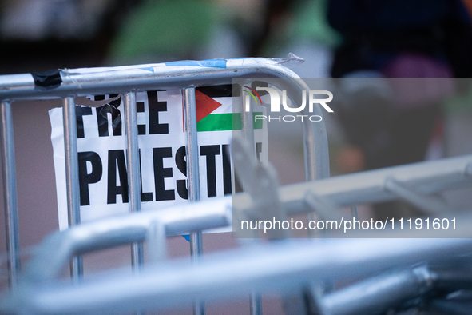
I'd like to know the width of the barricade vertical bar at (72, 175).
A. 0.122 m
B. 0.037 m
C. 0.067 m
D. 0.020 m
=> D
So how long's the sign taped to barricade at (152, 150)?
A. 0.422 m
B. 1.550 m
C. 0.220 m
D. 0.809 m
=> A
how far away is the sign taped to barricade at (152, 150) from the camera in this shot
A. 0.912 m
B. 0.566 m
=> A
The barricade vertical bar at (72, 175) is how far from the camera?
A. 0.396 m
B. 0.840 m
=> B
